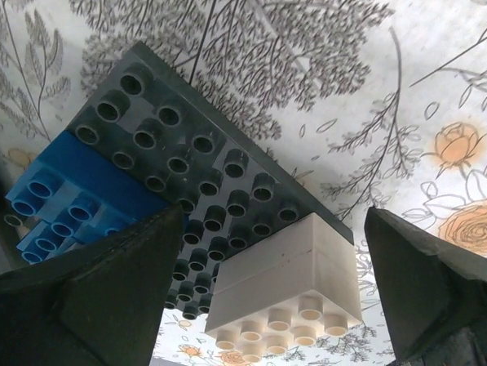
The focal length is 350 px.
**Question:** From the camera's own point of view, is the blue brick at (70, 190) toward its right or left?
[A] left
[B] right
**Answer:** [A] left

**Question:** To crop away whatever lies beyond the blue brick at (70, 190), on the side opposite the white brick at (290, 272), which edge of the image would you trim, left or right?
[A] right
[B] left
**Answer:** [B] left

